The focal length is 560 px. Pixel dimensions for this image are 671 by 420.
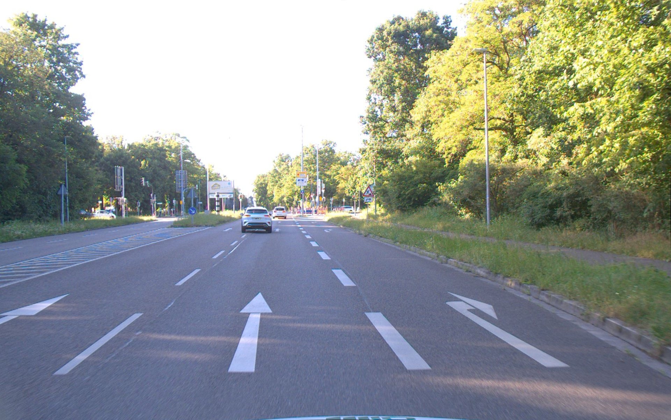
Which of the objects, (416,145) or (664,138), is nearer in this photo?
(664,138)

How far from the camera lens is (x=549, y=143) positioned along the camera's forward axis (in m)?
24.0

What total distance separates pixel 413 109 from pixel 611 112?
1516 inches

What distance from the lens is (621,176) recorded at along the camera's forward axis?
17.1 m

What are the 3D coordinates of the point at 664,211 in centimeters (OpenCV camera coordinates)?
(946, 13, 1649)

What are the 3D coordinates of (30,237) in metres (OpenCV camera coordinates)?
(-19.06, 1.78, 34.63)

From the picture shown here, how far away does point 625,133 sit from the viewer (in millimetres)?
17227

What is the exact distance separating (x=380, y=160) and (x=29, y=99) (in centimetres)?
3350

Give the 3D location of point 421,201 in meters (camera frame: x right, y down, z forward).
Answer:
(7.28, -0.45, 50.96)

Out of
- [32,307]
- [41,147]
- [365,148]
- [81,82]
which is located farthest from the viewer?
[365,148]

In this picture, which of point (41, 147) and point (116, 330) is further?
point (41, 147)

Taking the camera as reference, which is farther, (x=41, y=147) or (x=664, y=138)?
(x=41, y=147)

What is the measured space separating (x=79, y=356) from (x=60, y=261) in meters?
11.6

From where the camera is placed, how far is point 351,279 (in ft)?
40.9

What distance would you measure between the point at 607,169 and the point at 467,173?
13.5 meters

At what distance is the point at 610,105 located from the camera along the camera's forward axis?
1483 centimetres

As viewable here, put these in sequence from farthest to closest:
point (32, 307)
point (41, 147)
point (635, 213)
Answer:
1. point (41, 147)
2. point (635, 213)
3. point (32, 307)

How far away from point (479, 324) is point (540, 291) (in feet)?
10.6

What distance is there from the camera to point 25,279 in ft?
40.5

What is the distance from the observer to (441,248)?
60.5 feet

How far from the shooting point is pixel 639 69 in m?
13.3

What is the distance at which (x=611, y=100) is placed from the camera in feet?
52.9

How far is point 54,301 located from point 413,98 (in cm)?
5106
